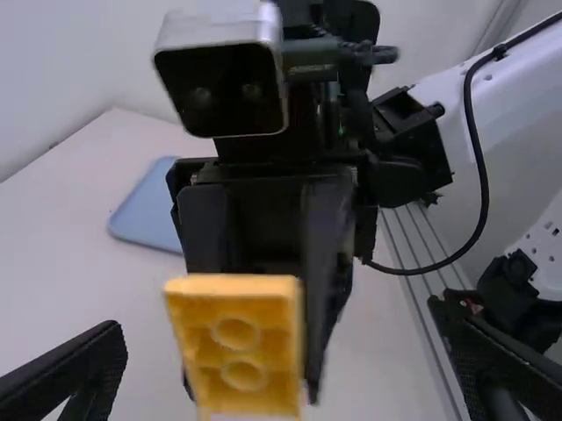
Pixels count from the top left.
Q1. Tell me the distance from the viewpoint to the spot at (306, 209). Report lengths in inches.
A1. 5.4

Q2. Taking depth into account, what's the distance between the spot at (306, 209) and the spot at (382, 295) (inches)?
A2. 19.2

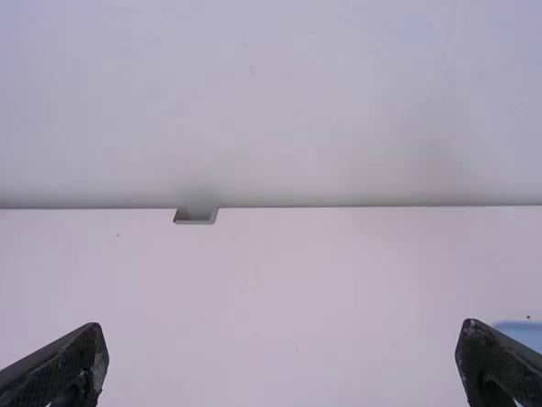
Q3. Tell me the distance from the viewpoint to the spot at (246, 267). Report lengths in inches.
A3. 18.2

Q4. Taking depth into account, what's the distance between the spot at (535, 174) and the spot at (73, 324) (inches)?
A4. 24.1

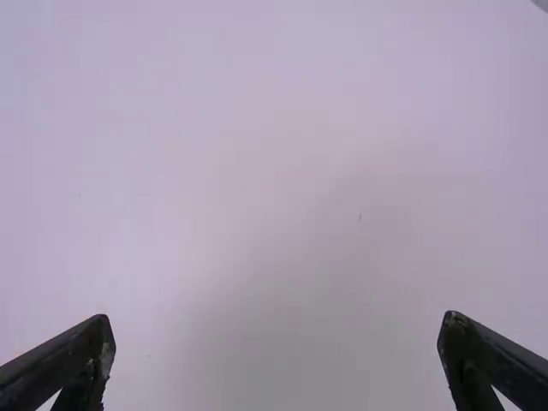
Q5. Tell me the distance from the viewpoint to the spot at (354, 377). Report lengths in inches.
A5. 7.1

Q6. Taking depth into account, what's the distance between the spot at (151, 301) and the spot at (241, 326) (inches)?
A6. 2.0

